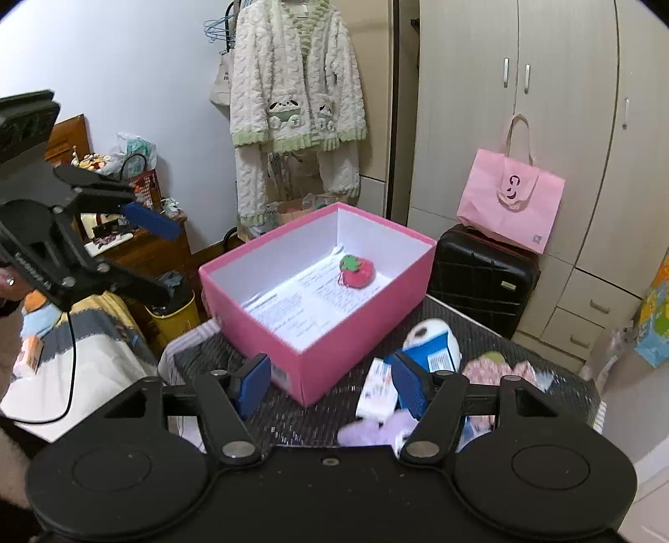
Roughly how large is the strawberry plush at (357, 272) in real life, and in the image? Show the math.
Actual span ~ 5.9 cm
Edge pixels: (339, 268), (374, 276)
Apparent span = sqrt((374 - 339)**2 + (276 - 268)**2) = 36 px
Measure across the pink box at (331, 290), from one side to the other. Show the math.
Actual span ~ 23.0 cm
Edge pixels: (274, 230), (379, 341)
Apparent span = sqrt((379 - 274)**2 + (341 - 230)**2) = 153 px
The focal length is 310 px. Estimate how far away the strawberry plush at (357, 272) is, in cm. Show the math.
Depth = focal length * actual span / apparent span = 310 * 5.9 / 36 = 50.8 cm
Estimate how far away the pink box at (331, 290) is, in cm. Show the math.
Depth = focal length * actual span / apparent span = 310 * 23.0 / 153 = 46.6 cm
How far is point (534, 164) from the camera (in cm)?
79.6
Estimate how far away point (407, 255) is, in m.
0.489
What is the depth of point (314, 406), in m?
0.362
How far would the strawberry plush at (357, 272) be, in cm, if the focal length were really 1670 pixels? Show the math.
Depth = focal length * actual span / apparent span = 1670 * 5.9 / 36 = 273.7 cm
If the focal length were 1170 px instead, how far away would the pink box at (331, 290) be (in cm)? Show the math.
Depth = focal length * actual span / apparent span = 1170 * 23.0 / 153 = 175.9 cm
